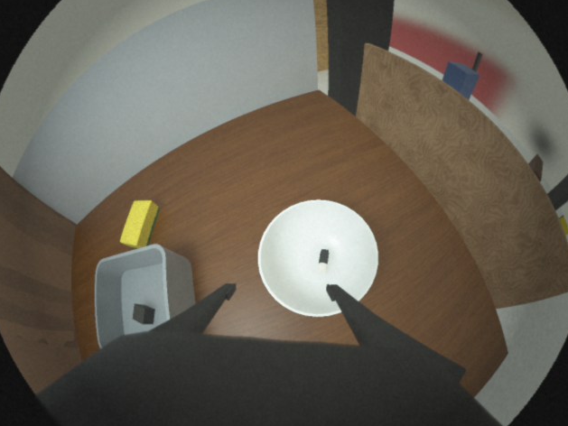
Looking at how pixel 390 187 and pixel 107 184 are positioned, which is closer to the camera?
pixel 390 187

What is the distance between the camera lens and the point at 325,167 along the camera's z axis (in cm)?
40.0

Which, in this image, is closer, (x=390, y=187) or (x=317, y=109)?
(x=390, y=187)

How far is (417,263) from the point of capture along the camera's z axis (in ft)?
0.929

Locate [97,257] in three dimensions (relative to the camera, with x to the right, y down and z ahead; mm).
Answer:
(-562, 135, 374)

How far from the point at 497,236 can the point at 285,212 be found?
2.032 ft

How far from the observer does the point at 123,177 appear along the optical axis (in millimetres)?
497

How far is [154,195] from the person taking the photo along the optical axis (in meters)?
0.435

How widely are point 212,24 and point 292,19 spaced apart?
217 mm

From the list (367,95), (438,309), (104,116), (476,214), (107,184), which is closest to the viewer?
(438,309)

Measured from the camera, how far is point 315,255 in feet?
1.033

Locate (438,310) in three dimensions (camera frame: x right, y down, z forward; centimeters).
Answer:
(27.9, 17.7, 23.5)

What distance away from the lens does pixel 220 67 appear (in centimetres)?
39.5

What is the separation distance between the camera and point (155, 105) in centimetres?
38.9

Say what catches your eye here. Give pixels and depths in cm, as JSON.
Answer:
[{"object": "plug", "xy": [323, 260], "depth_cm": 29.7}, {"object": "bin", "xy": [140, 287], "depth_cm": 32.1}, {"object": "cube", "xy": [144, 314], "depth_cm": 26.2}, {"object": "bowl", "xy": [302, 251], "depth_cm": 32.1}, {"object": "sponge", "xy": [140, 224], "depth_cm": 35.1}]

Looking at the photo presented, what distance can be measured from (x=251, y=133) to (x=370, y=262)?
1.397ft

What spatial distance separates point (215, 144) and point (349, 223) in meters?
0.404

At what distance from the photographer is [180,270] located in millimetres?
292
